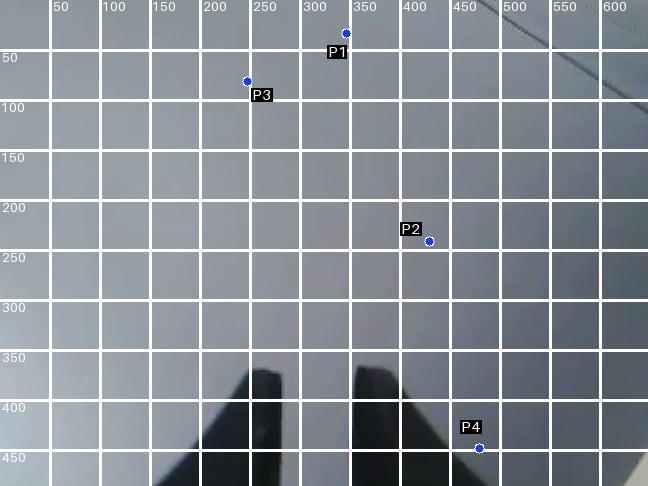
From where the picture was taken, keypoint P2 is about 37.8 inches away.
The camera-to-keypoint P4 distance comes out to 36.6 inches.
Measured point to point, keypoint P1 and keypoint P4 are 24.5 inches apart.
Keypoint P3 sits 39.1 inches from the camera.
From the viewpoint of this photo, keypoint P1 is 38.9 inches away.
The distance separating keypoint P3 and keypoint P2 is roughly 14.1 inches.
